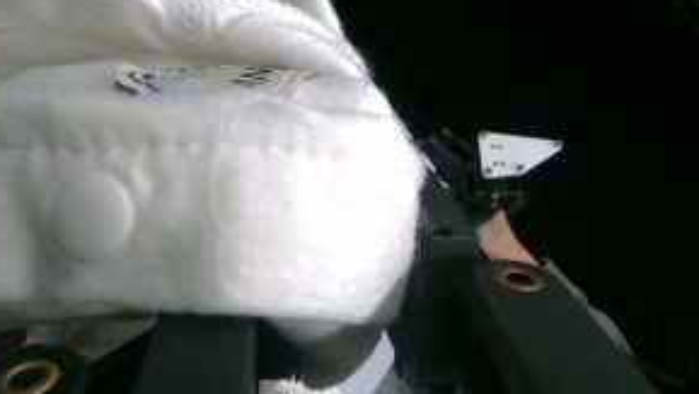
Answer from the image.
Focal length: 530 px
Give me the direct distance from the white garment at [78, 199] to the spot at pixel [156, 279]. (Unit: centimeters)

1.4 cm.

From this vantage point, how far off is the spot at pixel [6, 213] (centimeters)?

6.4 cm.

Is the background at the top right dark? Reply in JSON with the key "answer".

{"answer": "yes"}

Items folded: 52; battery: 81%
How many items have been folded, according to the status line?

52 items

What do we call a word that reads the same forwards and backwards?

Such a word is called a palindrome.

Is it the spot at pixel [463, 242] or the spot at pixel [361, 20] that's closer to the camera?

The spot at pixel [463, 242].

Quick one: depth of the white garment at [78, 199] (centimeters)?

6.4 cm.

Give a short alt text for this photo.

White fabric item close to a gripper

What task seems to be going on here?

Handling a white garment

